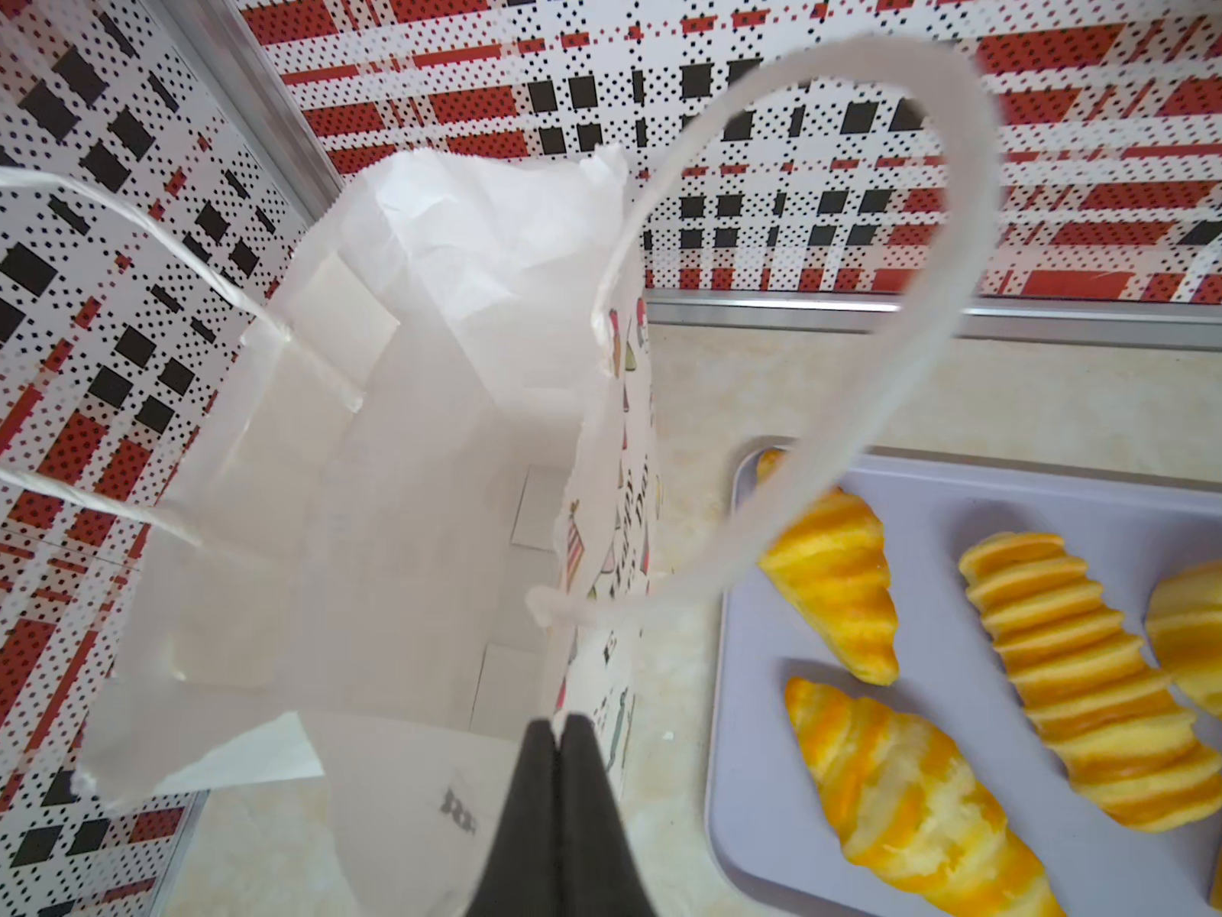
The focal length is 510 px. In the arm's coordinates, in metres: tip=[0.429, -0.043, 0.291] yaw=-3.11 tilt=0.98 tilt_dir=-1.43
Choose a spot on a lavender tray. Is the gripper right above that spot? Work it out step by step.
Lavender tray: at (1139, 529)
Going straight down, the gripper lands at: (625, 752)
Offset right in the image ≈ 0.339 m
Offset up in the image ≈ 0.114 m
Image right, in the arm's axes = (cos(yaw), sin(yaw)) = (cos(-3.11), sin(-3.11)) = (-1.000, -0.032)
Image up, in the arm's axes = (-sin(yaw), cos(yaw)) = (0.032, -1.000)
Move = offset right · image right + offset up · image up = 0.339 · (-1.000, -0.032) + 0.114 · (0.032, -1.000) = (-0.335, -0.125) m
New position = tip + move = (0.429, -0.043) + (-0.335, -0.125) = (0.094, -0.168) m
Distance to move = √((-0.335)² + (-0.125)²) = 0.358 m
Lined up (within 0.02 m)? 0.358 ≥ 0.02, so no
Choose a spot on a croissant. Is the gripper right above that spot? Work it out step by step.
Croissant: at (916, 819)
Going straight down, the gripper lands at: (625, 752)
Offset right in the image ≈ 0.144 m
Offset up in the image ≈ -0.030 m
Image right, in the arm's axes = (cos(yaw), sin(yaw)) = (cos(-3.11), sin(-3.11)) = (-1.000, -0.032)
Image up, in the arm's axes = (-sin(yaw), cos(yaw)) = (0.032, -1.000)
Move = offset right · image right + offset up · image up = 0.144 · (-1.000, -0.032) + (-0.030) · (0.032, -1.000) = (-0.145, 0.025) m
New position = tip + move = (0.429, -0.043) + (-0.145, 0.025) = (0.284, -0.018) m
Distance to move = √((-0.145)² + 0.025²) = 0.147 m
Lined up (within 0.02 m)? 0.147 ≥ 0.02, so no
